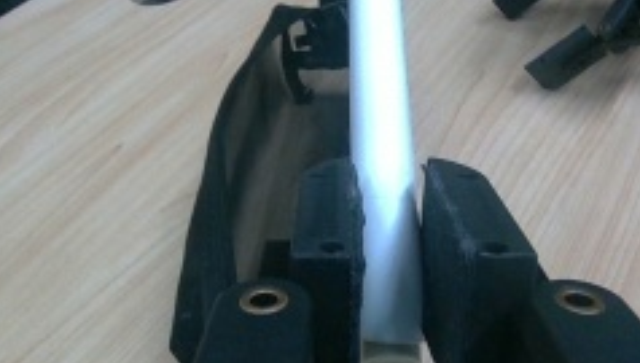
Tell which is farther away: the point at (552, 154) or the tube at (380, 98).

point at (552, 154)

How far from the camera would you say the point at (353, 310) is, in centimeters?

7.8

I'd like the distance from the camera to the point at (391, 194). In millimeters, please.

103

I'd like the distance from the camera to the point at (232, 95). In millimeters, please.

255

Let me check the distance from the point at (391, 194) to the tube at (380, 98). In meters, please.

0.025

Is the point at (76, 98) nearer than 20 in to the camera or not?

yes

